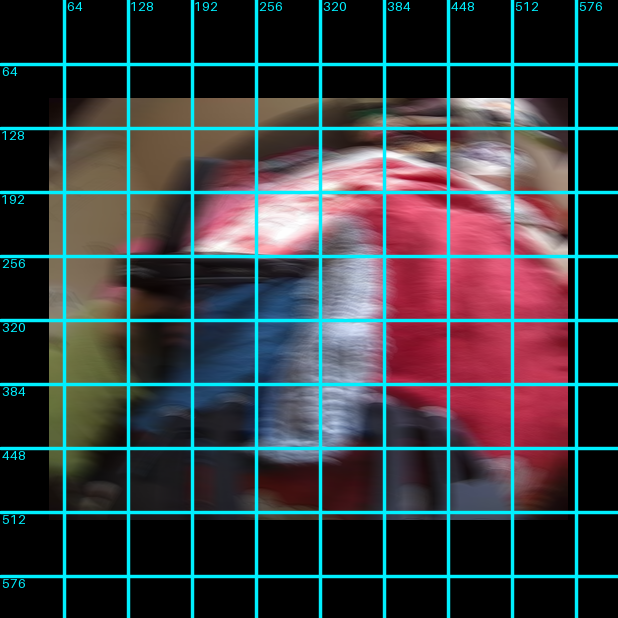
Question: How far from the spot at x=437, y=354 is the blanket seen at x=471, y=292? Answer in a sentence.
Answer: It comes to 5.4 cm.

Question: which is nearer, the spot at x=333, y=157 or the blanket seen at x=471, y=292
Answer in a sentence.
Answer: The blanket seen at x=471, y=292 is closest.

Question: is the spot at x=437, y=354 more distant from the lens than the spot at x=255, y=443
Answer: Yes

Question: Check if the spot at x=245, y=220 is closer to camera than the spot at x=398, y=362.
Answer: No

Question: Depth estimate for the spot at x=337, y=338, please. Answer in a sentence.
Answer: Its depth is about 9.1 cm.

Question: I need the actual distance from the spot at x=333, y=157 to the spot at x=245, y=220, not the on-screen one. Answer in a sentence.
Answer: They're about 120.8 cm apart.

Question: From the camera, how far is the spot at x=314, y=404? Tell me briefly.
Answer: 7.3 cm or so.

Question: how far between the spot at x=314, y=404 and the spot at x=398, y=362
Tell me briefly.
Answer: Close to 5.6 cm.

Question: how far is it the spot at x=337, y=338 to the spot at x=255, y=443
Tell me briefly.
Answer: Looks like 6.0 cm.

